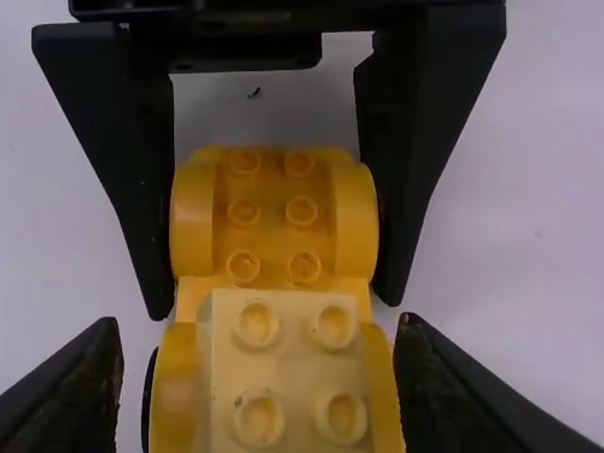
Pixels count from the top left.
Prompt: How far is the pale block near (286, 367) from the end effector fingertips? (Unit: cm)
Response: around 0.8 centimeters

